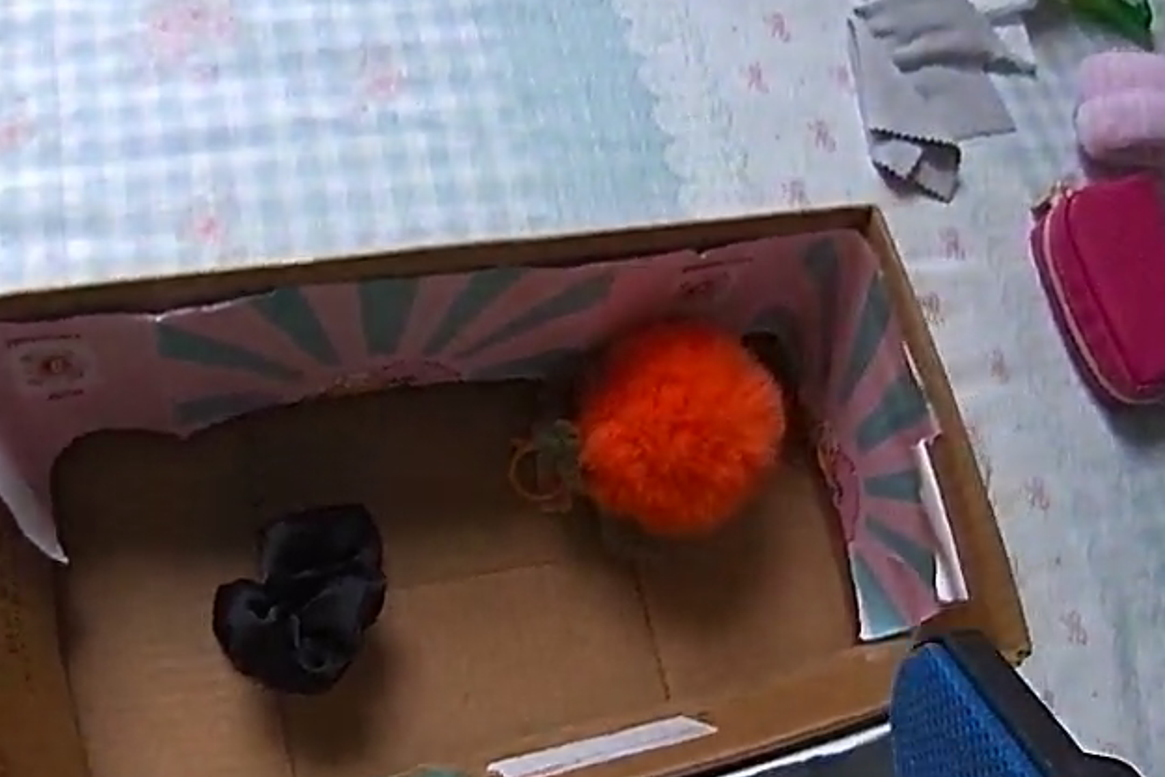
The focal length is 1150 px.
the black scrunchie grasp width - 4cm.
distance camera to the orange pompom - 38cm.
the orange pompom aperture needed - 7cm.
